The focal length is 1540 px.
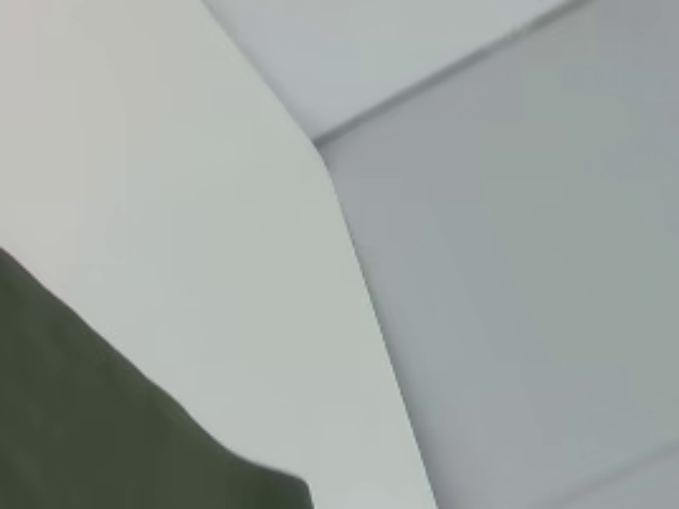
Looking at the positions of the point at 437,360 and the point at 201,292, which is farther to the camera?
the point at 437,360

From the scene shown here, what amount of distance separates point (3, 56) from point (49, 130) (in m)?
0.039

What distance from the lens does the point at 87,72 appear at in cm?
83.2

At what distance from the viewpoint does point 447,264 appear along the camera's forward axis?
1.220 metres

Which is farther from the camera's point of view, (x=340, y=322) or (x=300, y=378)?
(x=340, y=322)

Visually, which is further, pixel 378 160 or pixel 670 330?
pixel 378 160

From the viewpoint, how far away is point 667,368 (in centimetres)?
109.7

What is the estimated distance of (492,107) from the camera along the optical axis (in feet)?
4.149

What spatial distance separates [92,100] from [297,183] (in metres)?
0.380

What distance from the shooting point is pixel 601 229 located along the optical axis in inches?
46.21

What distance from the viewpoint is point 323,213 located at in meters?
1.221

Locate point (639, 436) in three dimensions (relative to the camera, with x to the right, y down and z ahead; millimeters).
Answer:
(212, 129, 1082)

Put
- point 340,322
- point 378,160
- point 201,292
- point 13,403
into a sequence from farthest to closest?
point 378,160
point 340,322
point 201,292
point 13,403

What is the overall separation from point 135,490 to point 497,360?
0.575 meters

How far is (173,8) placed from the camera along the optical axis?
1.089 metres

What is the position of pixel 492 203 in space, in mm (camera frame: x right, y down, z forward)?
(122, -40, 1225)

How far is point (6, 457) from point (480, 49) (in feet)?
2.701

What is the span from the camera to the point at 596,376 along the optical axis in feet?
3.669

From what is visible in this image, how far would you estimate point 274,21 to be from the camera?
1.214 m

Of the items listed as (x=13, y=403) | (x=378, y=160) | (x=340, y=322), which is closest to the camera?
(x=13, y=403)

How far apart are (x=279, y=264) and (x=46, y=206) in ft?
1.162

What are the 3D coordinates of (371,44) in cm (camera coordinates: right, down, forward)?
(2.6, -17.0, 125.5)

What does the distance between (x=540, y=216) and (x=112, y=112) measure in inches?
18.00
